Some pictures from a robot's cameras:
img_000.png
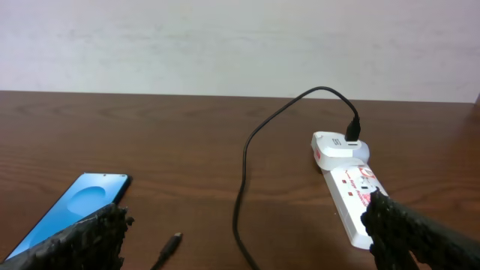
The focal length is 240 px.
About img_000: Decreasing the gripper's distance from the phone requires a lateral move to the left.
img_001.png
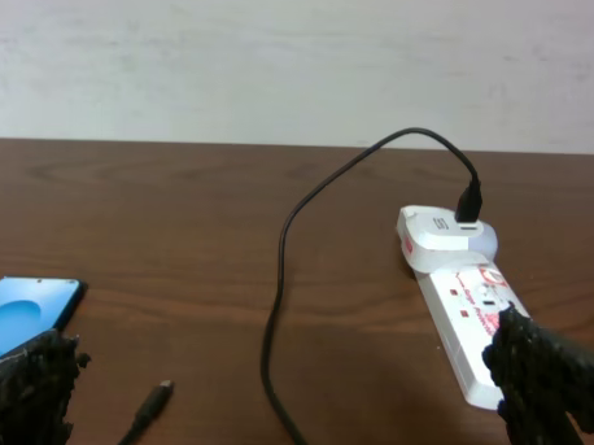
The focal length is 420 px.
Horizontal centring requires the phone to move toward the right.
